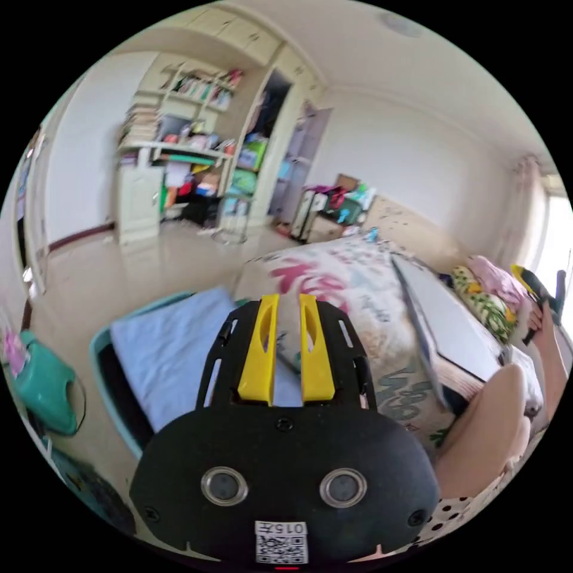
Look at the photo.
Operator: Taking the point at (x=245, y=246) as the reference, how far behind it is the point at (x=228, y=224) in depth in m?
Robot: by 0.41 metres
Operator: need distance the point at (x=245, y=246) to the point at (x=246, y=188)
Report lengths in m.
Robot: My estimate is 1.42 metres.
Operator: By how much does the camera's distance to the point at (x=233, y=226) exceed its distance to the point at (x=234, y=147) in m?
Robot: About 1.03 metres.
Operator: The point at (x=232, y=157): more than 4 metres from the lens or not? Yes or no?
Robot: no
